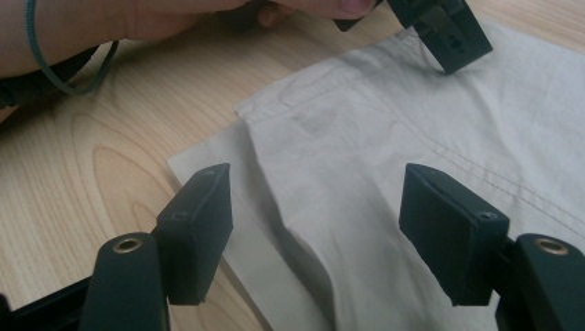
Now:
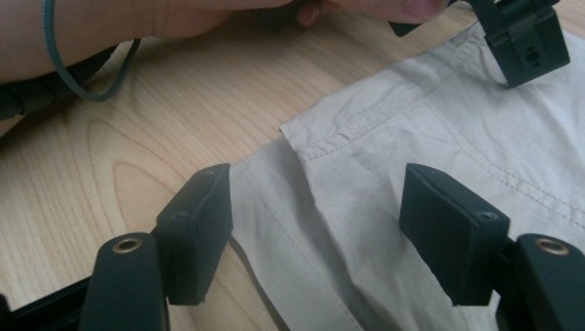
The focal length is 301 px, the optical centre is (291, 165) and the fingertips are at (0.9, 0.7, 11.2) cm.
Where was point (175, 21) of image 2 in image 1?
[145, 25]
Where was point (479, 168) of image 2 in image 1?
[413, 137]
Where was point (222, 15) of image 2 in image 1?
[190, 20]
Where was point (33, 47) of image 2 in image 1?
[19, 48]
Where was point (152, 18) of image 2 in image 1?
[124, 22]
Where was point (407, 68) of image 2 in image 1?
[351, 56]
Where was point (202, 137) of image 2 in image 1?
[171, 124]
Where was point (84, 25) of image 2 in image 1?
[64, 28]
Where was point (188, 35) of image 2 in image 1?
[159, 37]
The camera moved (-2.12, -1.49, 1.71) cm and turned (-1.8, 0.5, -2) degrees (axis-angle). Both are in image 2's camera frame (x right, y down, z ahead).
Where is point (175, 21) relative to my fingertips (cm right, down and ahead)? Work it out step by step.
Same point in image 1: (145, 25)
Lens distortion: small
Without the rotation = (145, 25) rotated by (1.8, -0.5, 2) degrees = (145, 8)
Disparity in x = 145 - 175 = -30 px
Pixels from centre = 145 - 291 = -146 px
Depth = (focal length × move right - pixels from centre × move ahead) / disparity = (301 × (-2.12) - (-146) × 1.71) / (-30) = (-638.12 - (-249.66)) / (-30) = -388.46 / (-30) = 12.9 cm
Right of the camera = (x - centre x) × depth / focal length = (175 - 291) × 12.9 / 301 = -5.0 cm
Down from the camera = (y - centre y) × depth / focal length = (21 - 165) × 12.9 / 301 = -6.2 cm
Offset = (right, down, depth) - fingertips = (-5.0, -6.2, 12.9) - (0.9, 0.7, 11.2) = (-5.9, -6.9, 1.7) cm
Would closing now pinch that exact spot? no
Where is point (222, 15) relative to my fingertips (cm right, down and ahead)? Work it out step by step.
Same point in image 1: (190, 20)
Lens distortion: small
Without the rotation = (190, 20) rotated by (1.8, -0.5, 2) degrees = (191, 4)
Disparity in x = 191 - 222 = -31 px
Pixels from centre = 191 - 291 = -100 px
Depth = (focal length × move right - pixels from centre × move ahead) / disparity = (301 × (-2.12) - (-100) × 1.71) / (-31) = (-638.12 - (-171)) / (-31) = -467.12 / (-31) = 15.1 cm
Right of the camera = (x - centre x) × depth / focal length = (222 - 291) × 15.1 / 301 = -3.5 cm
Down from the camera = (y - centre y) × depth / focal length = (15 - 165) × 15.1 / 301 = -7.5 cm
Offset = (right, down, depth) - fingertips = (-3.5, -7.5, 15.1) - (0.9, 0.7, 11.2) = (-4.4, -8.2, 3.9) cm
Would closing now pinch that exact spot? no
